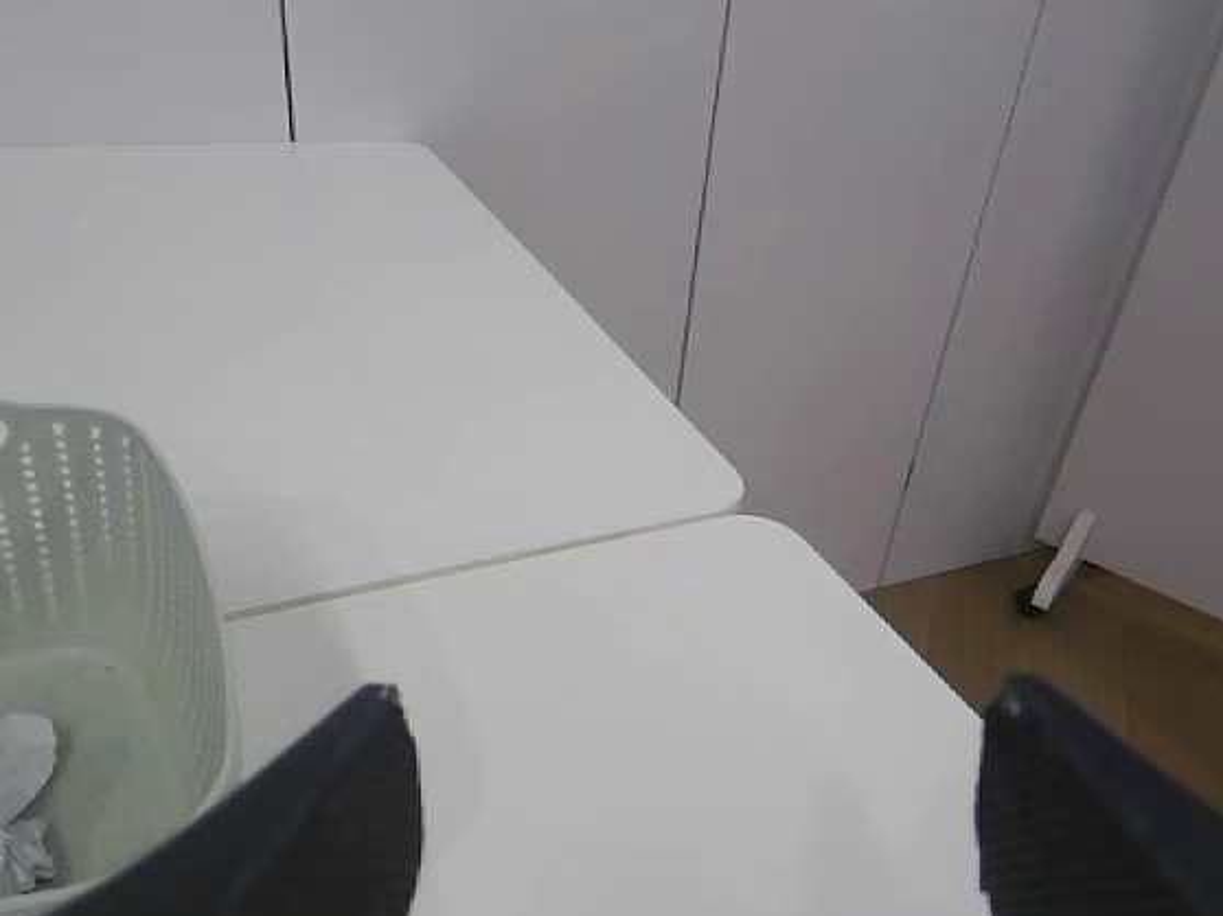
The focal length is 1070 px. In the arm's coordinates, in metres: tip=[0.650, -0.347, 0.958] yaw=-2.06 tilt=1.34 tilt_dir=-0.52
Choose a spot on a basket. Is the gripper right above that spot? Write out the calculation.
Basket: at (108, 570)
Going straight down, the gripper lands: below the image
Error right in the image ~ -0.186 m
Error up in the image ~ 0.211 m
Image right, in the arm's axes = (cos(yaw), sin(yaw)) = (cos(-2.06), sin(-2.06)) = (-0.470, -0.883)
Image up, in the arm's axes = (-sin(yaw), cos(yaw)) = (0.883, -0.470)
Move = error right * image right + error up * image up = -0.186 * (-0.470, -0.883) + 0.211 * (0.883, -0.470) = (0.274, 0.065) m
New position = tip + move = (0.650, -0.347) + (0.274, 0.065) = (0.924, -0.282) m
Distance to move = sqrt(0.274**2 + 0.065**2) = 0.282 m
Lined up (within 0.02 m)? 0.282 >= 0.02, so no
